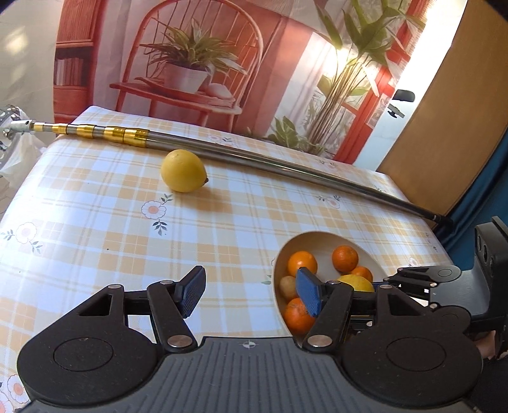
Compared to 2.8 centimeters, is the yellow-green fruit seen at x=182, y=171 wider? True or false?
True.

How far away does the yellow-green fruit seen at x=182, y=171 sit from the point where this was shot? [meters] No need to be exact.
Estimated at 0.29 meters.

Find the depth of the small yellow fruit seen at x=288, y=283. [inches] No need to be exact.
Maybe 9 inches.

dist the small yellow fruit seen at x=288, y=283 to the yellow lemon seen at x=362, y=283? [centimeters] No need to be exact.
My estimate is 8 centimeters.

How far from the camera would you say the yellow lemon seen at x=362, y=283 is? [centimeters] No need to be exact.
22 centimeters, roughly.

